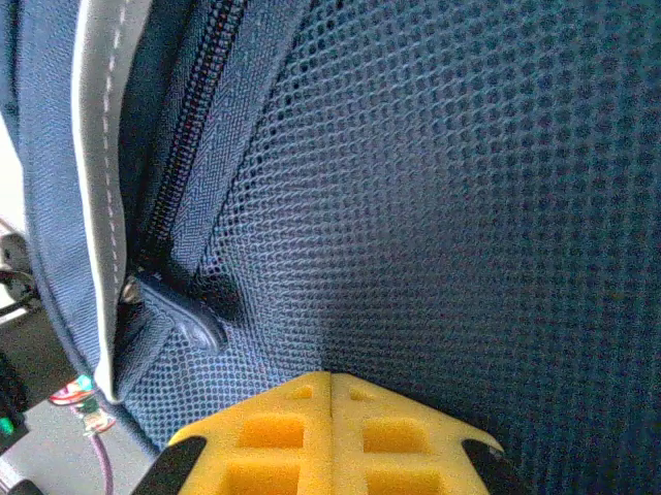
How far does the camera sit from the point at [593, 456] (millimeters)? 68 millimeters
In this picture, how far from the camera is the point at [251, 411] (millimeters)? 72 millimeters
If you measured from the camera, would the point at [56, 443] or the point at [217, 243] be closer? the point at [217, 243]
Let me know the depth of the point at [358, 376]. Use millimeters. 87 millimeters
